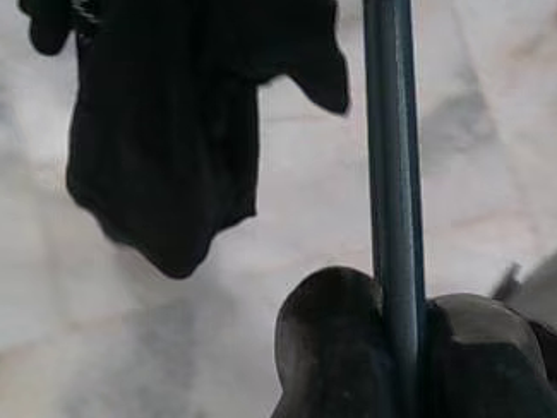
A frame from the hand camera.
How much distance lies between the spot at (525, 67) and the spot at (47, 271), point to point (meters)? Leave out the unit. 0.691
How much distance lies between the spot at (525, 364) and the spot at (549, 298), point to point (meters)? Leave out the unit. 0.343
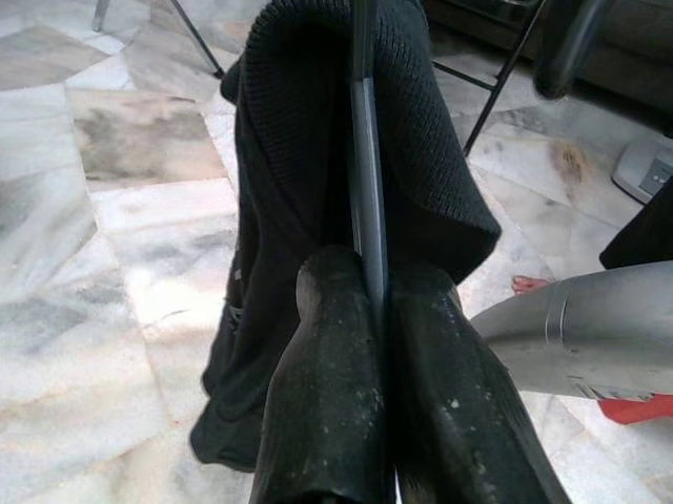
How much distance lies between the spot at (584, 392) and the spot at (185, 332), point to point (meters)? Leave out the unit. 0.702
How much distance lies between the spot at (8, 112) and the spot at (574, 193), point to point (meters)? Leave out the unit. 1.478
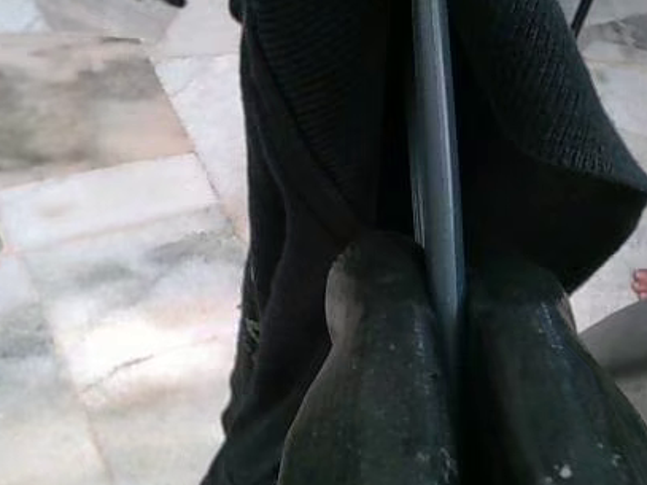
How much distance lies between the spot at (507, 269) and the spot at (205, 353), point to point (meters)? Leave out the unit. 0.842
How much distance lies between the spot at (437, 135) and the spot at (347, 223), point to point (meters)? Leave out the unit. 0.035
